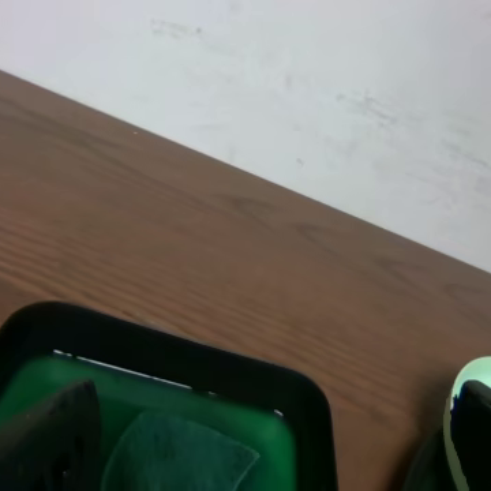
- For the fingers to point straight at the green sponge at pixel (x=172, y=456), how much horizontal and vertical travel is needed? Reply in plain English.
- It needs 0.051m left and 0.117m down.
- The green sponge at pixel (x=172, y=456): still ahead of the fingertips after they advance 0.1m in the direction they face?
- no
